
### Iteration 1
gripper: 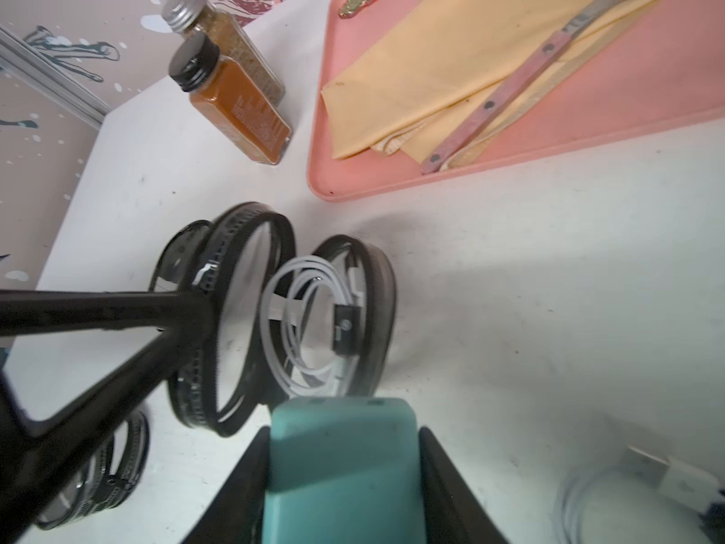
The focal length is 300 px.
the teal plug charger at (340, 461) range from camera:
3 inches
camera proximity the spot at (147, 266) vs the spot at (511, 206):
the spot at (511, 206)
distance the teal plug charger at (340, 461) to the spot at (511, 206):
7 inches
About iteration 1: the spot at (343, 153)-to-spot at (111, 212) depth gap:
8 inches
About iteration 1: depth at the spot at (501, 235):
8 inches

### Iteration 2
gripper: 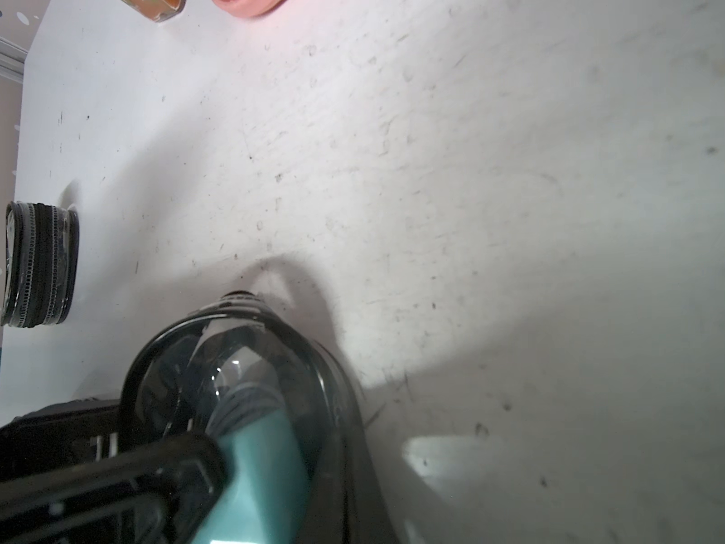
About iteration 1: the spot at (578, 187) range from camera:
7 inches
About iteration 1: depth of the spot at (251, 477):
3 inches
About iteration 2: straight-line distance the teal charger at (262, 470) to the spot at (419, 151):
4 inches
